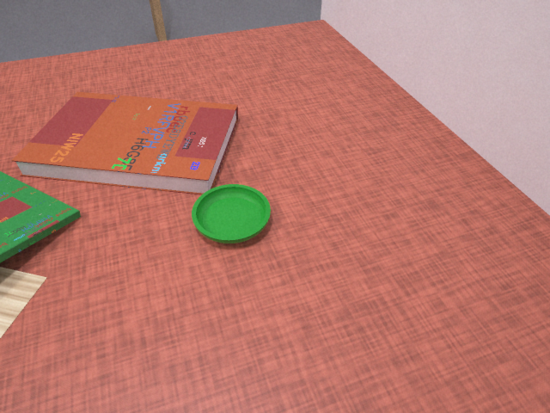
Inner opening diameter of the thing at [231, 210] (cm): 6
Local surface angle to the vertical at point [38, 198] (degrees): 78
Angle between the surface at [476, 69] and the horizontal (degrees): 90
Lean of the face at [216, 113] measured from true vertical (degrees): 90
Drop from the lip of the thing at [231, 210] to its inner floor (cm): 1
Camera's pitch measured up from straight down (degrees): 45
